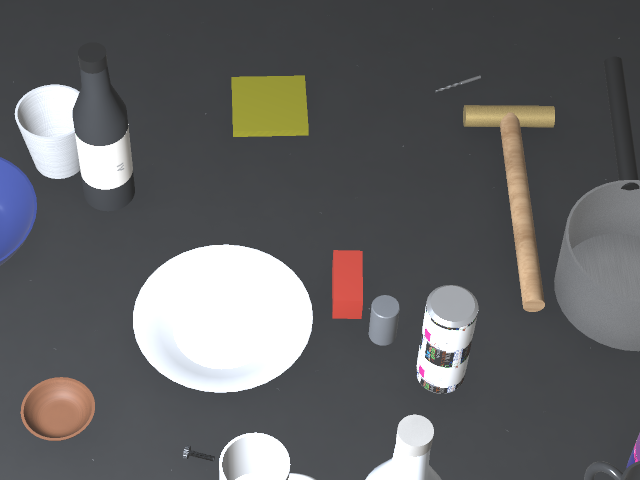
Looking through the camera, the tile near (269,106) is about 1.81 m away.
Between the bottle near (102,134) and the cup near (50,120), the distance is 0.17 m.
Relative to the camera, the block near (347,284) sits at a depth of 1.62 m.
